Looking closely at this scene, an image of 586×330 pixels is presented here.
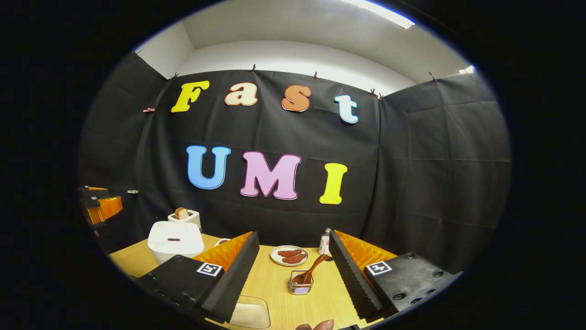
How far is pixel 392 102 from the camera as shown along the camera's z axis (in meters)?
0.976

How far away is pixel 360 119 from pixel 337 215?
84.7 centimetres

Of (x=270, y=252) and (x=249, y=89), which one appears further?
(x=249, y=89)

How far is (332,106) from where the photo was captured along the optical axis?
3.239 feet

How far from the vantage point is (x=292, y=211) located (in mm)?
884

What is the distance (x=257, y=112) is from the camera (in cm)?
87.4

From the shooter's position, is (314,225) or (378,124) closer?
(314,225)

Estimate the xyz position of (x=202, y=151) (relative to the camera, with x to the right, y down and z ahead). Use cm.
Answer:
(-57.9, -12.2, 79.9)

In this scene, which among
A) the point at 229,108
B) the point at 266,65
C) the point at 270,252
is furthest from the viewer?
the point at 266,65

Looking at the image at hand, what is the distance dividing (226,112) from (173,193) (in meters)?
0.721

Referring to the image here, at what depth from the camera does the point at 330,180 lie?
93.6 cm

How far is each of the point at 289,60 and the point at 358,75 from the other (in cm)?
73.0

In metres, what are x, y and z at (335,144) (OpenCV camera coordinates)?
(0.281, -0.187, 0.962)

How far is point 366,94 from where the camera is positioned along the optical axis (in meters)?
1.094

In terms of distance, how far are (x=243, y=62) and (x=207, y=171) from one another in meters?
1.098

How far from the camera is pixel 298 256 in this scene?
2.022ft

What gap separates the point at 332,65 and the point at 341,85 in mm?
368

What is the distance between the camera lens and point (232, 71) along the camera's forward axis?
84.5cm

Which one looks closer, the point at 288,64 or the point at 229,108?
the point at 229,108

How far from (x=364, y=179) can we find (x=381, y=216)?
1.115 feet

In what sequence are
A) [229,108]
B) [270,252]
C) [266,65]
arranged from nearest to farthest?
1. [270,252]
2. [229,108]
3. [266,65]

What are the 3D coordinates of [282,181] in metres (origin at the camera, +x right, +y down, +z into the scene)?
(-0.068, 0.088, 0.883)

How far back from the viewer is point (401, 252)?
2.000 ft
